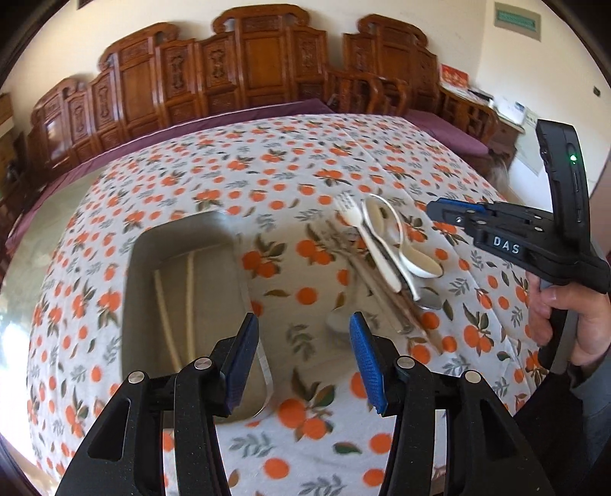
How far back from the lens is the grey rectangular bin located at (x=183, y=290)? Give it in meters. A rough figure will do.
Somewhere near 0.23 meters.
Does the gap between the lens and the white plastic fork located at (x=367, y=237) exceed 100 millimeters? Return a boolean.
true
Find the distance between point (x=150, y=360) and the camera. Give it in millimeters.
Estimated at 174 millimeters.
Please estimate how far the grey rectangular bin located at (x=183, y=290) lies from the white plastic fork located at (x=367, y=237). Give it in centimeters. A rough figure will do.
roughly 22 centimeters
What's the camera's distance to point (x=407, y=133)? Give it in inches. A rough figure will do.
About 22 inches from the camera.
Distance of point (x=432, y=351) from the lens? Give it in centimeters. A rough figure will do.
Roughly 20 centimeters.
